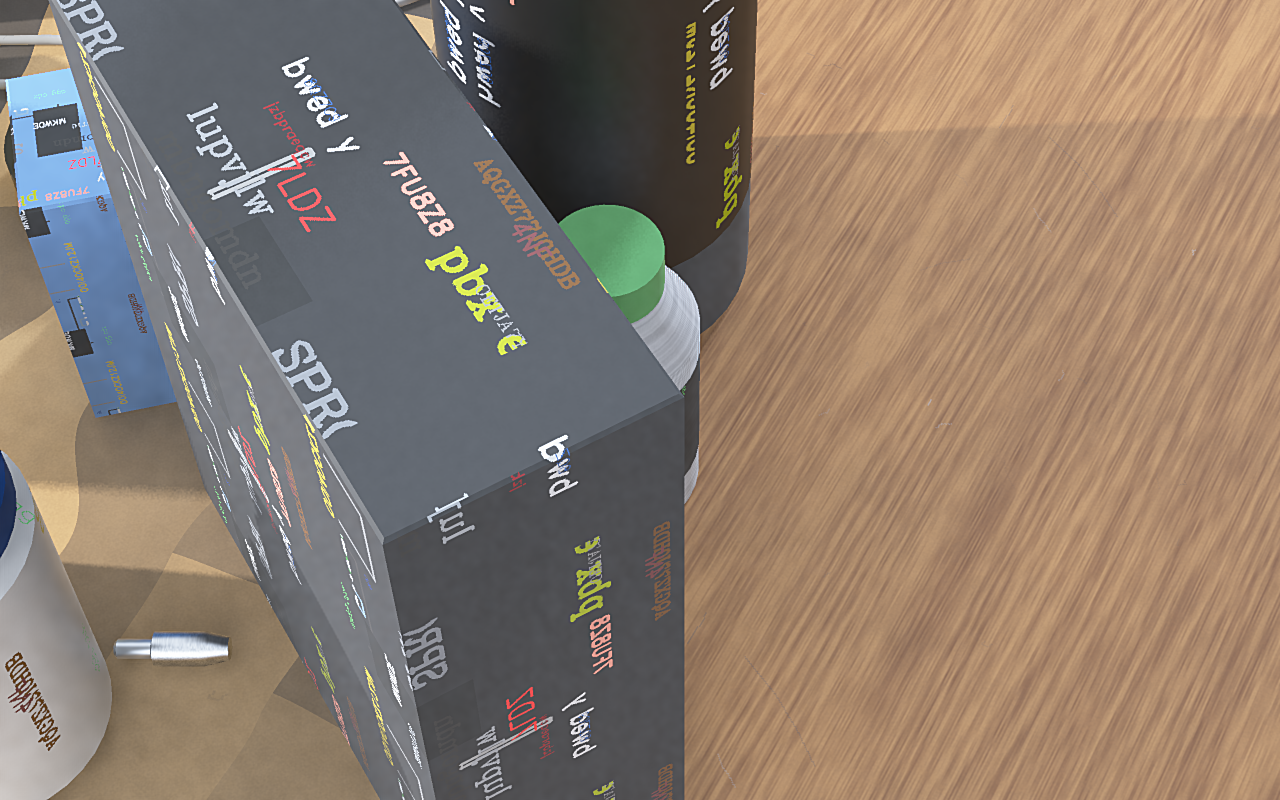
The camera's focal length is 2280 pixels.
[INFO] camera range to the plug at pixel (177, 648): 61.7 centimeters
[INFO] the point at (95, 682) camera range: 59.4 centimeters
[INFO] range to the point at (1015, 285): 69.5 centimeters
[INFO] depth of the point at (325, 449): 42.2 centimeters
